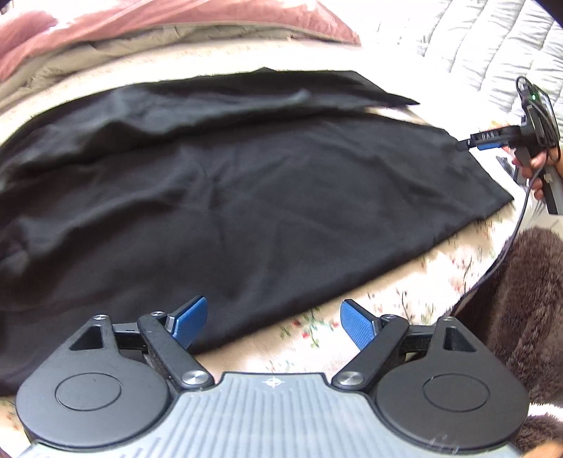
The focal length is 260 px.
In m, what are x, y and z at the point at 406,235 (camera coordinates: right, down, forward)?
(0.124, -0.006, 0.223)

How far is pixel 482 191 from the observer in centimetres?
28.8

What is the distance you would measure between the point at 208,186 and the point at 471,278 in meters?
0.273

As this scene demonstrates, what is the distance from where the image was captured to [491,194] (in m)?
0.288

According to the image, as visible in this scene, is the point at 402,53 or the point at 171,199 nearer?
the point at 171,199

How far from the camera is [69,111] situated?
0.891 ft

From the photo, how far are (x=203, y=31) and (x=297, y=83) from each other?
17.71 inches

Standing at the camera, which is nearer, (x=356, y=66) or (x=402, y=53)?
(x=356, y=66)

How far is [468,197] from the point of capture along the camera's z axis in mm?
275

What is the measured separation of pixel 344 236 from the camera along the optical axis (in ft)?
0.697

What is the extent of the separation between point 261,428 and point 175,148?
10.17 inches

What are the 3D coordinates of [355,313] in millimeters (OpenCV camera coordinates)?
(37, 33, 113)

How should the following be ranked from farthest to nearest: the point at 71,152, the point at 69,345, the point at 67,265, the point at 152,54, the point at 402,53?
the point at 402,53
the point at 152,54
the point at 71,152
the point at 67,265
the point at 69,345

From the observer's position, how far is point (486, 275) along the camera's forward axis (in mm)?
220

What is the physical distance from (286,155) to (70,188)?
0.222m

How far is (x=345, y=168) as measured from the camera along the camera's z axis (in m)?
0.260

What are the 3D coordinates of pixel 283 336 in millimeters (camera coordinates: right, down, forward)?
(6, 62, 164)

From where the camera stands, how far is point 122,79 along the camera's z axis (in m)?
0.341

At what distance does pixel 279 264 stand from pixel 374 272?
0.078m

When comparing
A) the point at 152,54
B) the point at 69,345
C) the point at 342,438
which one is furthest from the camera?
the point at 152,54

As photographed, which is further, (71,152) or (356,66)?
(356,66)

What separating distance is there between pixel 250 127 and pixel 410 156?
20.9 centimetres

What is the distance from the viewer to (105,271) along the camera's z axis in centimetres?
16.0
